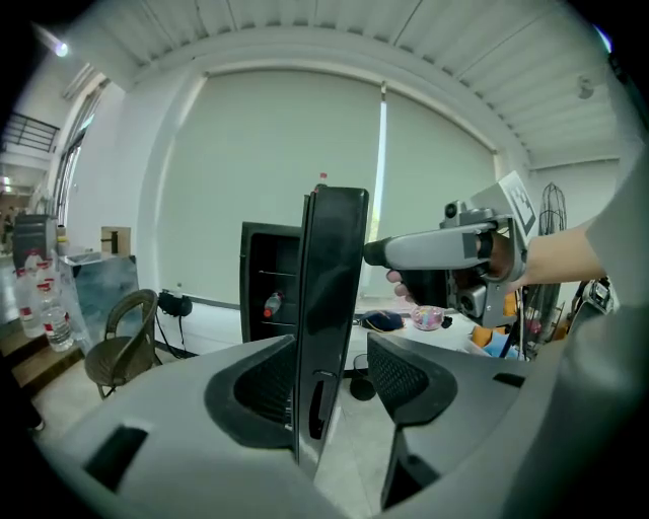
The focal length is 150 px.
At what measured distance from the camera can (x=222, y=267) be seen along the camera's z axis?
1020 millimetres

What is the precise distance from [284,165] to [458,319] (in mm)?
2159

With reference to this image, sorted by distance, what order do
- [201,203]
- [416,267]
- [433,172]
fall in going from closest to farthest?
[416,267] → [201,203] → [433,172]

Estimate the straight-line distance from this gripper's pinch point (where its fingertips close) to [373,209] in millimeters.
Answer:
1114

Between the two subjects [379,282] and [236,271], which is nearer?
[236,271]

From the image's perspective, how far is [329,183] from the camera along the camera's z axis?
3.384ft

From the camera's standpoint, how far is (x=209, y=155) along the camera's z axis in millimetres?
862

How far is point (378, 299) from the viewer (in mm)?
1233

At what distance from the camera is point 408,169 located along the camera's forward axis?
1.075 metres

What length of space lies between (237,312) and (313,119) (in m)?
1.650

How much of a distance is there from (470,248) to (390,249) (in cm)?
6.3

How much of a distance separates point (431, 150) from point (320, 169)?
3.477 feet

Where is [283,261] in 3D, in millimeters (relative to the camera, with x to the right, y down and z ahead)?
(-238, 6, 774)

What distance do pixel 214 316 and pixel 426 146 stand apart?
7.590 feet

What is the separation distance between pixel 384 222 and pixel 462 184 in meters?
1.038

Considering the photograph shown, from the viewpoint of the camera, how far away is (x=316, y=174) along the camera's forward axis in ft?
3.313

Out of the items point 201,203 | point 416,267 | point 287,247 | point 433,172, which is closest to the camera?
point 416,267

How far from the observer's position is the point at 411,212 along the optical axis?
1124 millimetres

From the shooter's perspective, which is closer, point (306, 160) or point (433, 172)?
point (306, 160)

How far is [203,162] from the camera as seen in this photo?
0.862m

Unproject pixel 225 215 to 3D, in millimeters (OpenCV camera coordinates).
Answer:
(-748, -321, 962)

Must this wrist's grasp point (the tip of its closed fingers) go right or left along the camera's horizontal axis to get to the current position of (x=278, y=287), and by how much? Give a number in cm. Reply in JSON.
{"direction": "left", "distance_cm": 27.7}

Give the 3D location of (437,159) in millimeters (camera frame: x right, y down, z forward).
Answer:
(997, -928, 1094)

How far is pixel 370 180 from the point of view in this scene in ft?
3.482

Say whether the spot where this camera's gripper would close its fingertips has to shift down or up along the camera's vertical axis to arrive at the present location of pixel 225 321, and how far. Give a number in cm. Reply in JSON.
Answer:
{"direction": "down", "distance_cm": 41.6}

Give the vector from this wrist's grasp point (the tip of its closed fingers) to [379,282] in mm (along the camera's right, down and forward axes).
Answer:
(396, 128, 1083)

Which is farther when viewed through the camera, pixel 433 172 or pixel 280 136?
pixel 433 172
